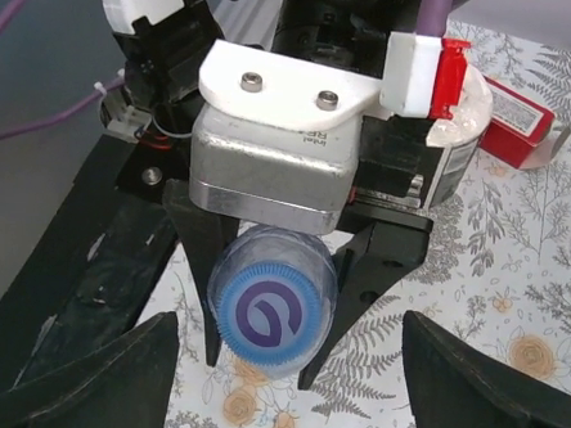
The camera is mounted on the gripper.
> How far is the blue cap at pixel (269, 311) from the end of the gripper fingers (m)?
0.007 metres
